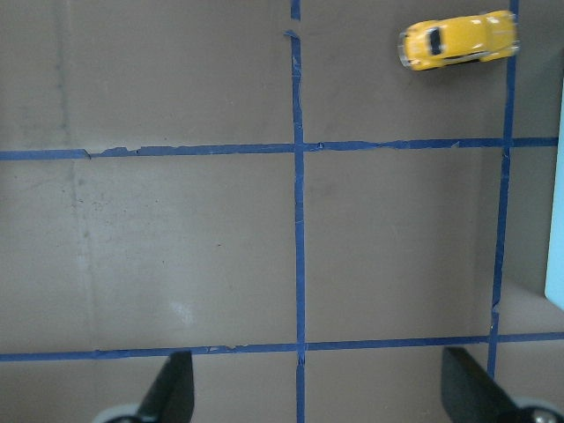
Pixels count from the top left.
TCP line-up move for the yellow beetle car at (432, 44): Right by 135 mm, up by 202 mm.
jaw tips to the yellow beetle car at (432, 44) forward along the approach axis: 266 mm.
